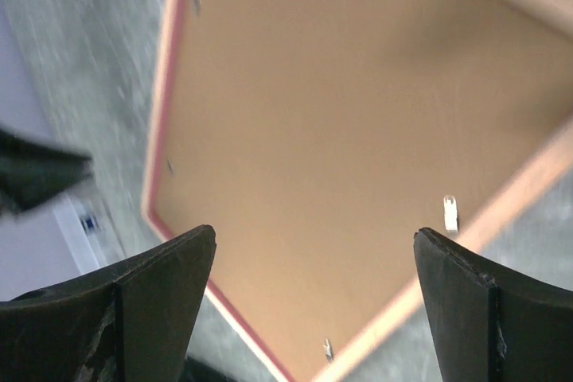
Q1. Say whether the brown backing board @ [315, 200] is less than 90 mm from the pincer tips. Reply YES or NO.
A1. NO

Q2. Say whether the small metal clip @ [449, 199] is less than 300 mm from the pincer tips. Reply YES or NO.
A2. YES

